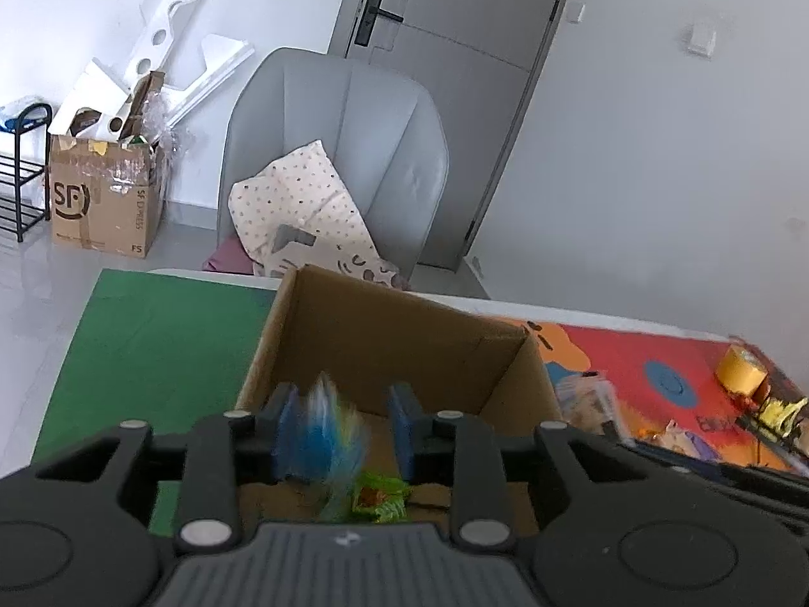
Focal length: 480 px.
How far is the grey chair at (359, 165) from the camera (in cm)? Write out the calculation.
Actual size ~ 46.6 cm
Endpoints: (224, 138), (446, 183)
Size in the image = sqrt((446 - 224)**2 + (183 - 138)**2) = 227 px
Depth = focal length * actual size / size in the image = 480 * 46.6 / 227 = 98.5 cm
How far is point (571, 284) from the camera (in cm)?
149.9
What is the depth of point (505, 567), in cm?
5.1
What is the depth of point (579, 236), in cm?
149.3
